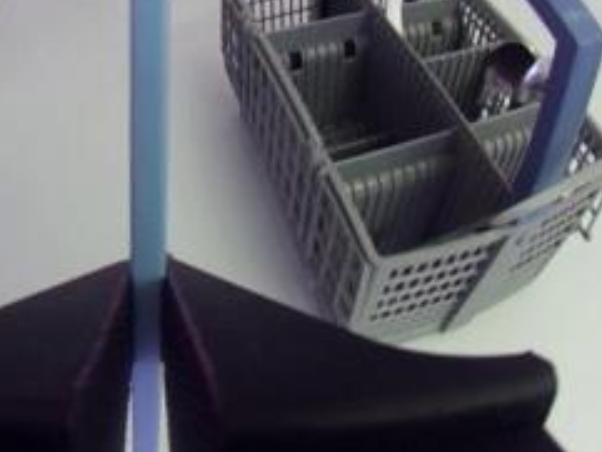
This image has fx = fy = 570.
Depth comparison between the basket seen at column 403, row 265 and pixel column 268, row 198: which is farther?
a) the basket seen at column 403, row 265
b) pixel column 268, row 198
b) pixel column 268, row 198
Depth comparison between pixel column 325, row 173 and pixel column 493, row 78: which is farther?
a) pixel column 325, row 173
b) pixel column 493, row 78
b) pixel column 493, row 78
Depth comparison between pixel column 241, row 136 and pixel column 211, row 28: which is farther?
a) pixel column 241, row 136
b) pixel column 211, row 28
b) pixel column 211, row 28
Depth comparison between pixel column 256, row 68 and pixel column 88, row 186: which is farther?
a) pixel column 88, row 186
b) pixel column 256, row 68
a) pixel column 88, row 186
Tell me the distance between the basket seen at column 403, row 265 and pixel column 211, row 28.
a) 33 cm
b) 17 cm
a) 33 cm
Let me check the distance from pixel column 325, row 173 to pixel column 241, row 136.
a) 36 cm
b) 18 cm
b) 18 cm
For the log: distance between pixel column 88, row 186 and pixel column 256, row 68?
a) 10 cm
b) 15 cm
b) 15 cm
